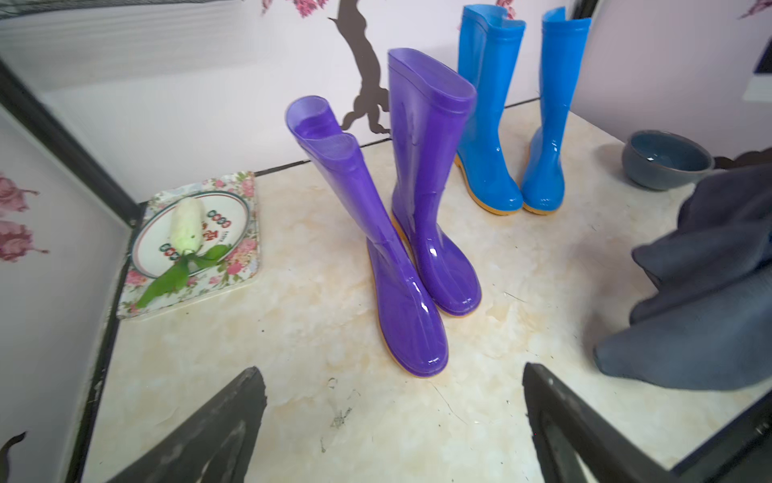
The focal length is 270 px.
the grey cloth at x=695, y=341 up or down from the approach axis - Down
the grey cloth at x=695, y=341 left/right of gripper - Right
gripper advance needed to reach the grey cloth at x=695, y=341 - 131 mm
